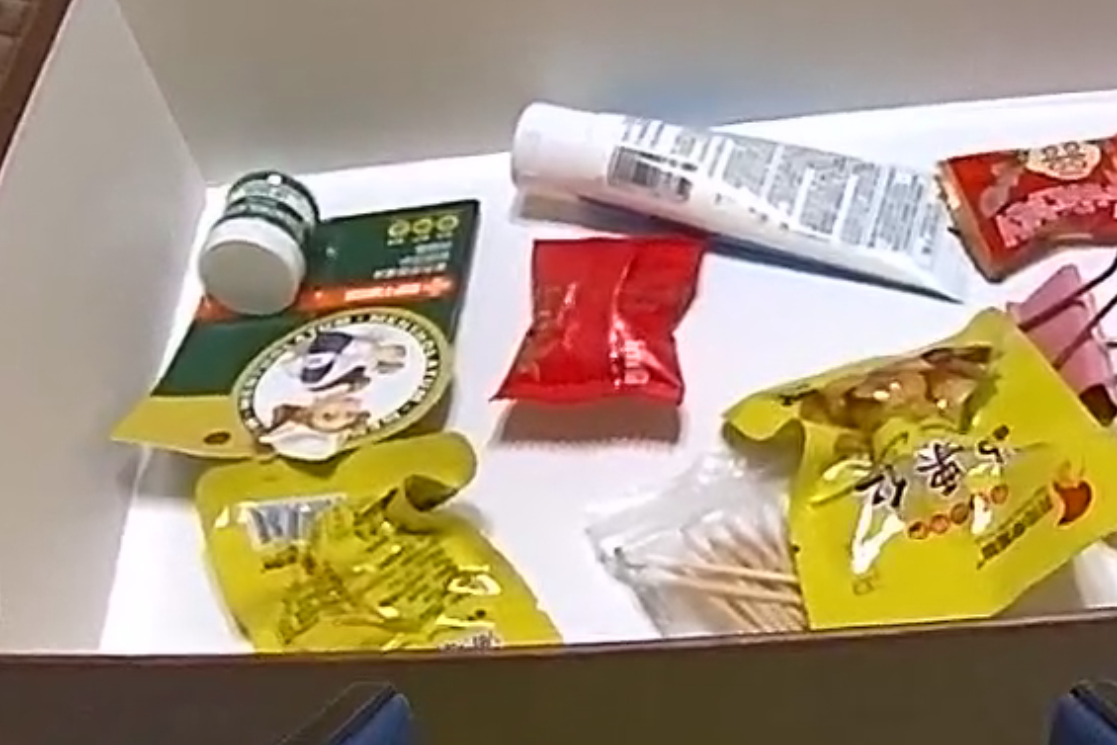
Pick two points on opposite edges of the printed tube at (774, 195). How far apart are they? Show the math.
Physical size ≈ 13.5 cm
Opposite edges: (512, 134), (958, 239)
Apparent size = √((958 − 512)² + (239 − 134)²) = 458 px
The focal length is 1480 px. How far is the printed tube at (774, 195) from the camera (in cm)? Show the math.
Depth = focal length × physical size / apparent size = 1480 × 13.5 / 458 = 43.6 cm
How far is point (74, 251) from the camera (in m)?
0.381
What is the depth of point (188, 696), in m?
0.243
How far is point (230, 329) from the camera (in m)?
0.432
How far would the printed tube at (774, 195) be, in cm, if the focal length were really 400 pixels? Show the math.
Depth = focal length × physical size / apparent size = 400 × 13.5 / 458 = 11.8 cm
